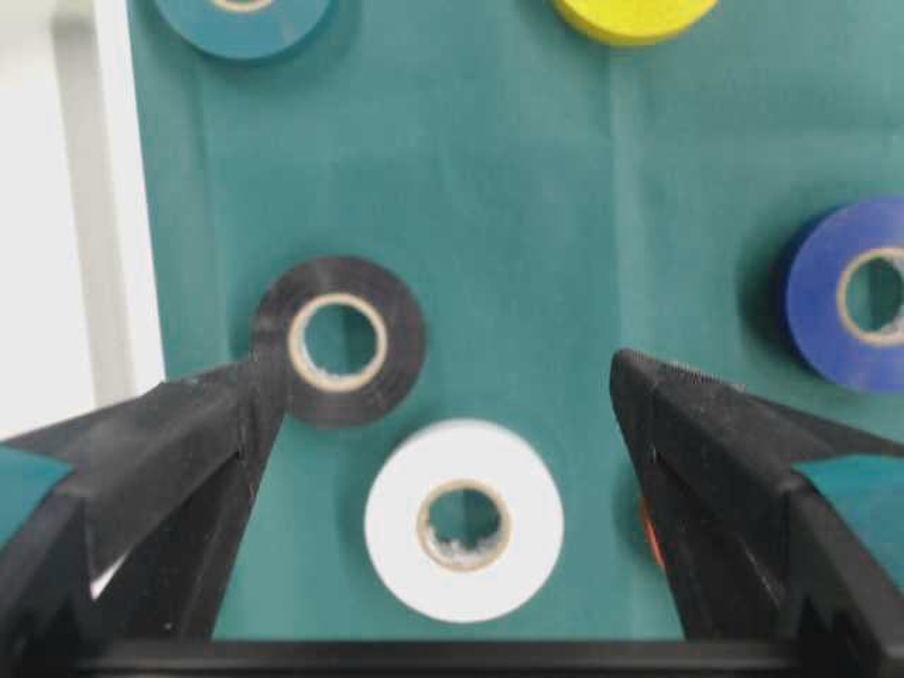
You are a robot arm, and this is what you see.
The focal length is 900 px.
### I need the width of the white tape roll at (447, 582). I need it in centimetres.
It's about 7.8 centimetres across.

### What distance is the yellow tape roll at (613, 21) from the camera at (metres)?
Maybe 0.335 metres.

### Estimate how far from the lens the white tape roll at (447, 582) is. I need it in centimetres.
About 35.2 centimetres from the camera.

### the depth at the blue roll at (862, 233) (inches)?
Somewhere near 13.4 inches.

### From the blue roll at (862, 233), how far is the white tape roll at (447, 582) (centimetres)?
The distance is about 20.8 centimetres.

